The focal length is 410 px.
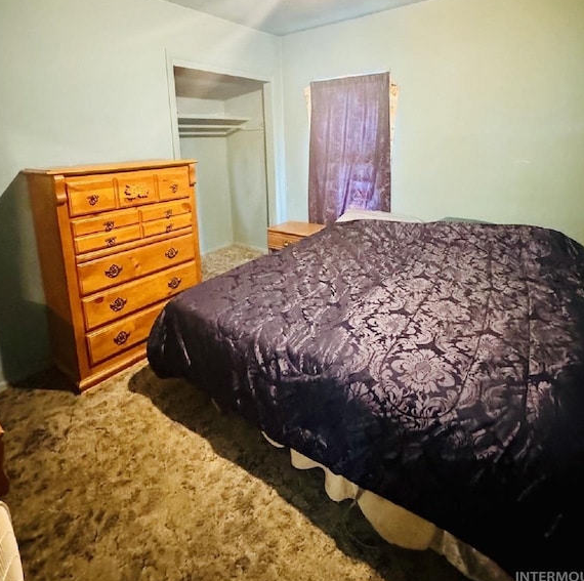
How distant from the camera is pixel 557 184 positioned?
2.72 m

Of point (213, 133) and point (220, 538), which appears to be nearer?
point (220, 538)

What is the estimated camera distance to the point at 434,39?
303 centimetres

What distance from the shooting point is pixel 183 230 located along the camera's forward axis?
2848mm

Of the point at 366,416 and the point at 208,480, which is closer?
the point at 366,416

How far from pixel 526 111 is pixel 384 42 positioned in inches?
48.6

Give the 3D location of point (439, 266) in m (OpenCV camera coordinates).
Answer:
(0.82, -0.13, 2.26)

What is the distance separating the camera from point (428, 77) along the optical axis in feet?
10.2

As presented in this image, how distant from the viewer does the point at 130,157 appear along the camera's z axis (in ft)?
9.63

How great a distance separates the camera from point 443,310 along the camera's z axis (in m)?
1.68

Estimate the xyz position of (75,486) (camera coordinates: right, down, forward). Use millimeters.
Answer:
(-882, 799, 1680)

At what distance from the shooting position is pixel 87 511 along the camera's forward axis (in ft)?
5.12

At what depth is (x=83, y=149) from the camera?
2.64 metres

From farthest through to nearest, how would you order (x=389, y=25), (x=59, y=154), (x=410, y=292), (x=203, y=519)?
(x=389, y=25) > (x=59, y=154) > (x=410, y=292) > (x=203, y=519)

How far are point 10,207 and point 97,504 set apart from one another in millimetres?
1674

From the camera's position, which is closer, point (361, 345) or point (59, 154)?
point (361, 345)

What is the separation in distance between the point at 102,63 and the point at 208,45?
3.20 ft

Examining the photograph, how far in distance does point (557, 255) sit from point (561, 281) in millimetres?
390

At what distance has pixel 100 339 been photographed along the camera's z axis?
238cm

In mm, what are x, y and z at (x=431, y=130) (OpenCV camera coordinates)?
(1084, -1234, 3180)

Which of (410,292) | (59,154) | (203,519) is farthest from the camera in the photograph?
(59,154)

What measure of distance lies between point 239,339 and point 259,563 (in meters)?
0.79

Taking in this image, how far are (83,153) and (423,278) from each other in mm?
2202
